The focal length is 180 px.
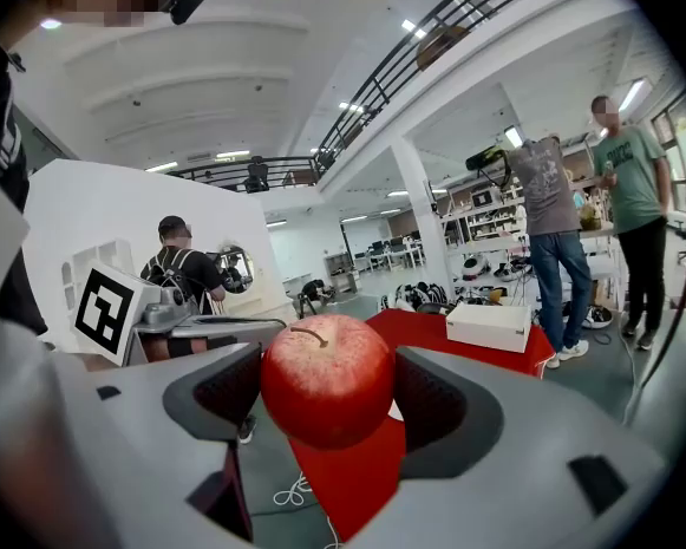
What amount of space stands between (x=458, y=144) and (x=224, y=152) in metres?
7.14

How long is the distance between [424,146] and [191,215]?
156.59 inches

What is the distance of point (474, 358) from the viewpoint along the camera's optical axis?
0.43 m

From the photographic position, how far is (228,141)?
14.535ft

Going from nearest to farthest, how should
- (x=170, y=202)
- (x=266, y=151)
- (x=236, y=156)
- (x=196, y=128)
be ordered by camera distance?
(x=170, y=202)
(x=196, y=128)
(x=236, y=156)
(x=266, y=151)

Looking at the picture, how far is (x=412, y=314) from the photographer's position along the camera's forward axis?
2.731 ft

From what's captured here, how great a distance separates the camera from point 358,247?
20.632ft

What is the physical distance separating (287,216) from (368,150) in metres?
3.09

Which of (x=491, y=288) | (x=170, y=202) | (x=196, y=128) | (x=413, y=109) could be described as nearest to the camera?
(x=170, y=202)

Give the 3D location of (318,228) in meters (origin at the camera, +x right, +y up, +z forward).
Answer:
(-0.736, 1.380, 5.161)

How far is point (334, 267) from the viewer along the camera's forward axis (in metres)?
5.29

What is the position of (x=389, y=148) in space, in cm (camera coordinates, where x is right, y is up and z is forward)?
(69.9, 181.9, 220.8)

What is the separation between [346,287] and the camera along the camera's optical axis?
213.71 inches

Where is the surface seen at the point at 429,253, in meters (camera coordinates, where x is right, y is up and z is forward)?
(1.174, 0.278, 2.301)

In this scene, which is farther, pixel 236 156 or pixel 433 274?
pixel 236 156

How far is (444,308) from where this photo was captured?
1781 mm

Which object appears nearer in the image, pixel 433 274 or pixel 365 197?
pixel 433 274

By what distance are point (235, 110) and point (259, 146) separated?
2076 mm

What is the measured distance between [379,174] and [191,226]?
3.81 m

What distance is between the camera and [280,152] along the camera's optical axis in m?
5.56

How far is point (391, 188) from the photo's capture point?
16.581 ft

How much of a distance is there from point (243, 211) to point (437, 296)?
2.67m

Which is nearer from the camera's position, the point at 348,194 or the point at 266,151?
the point at 348,194
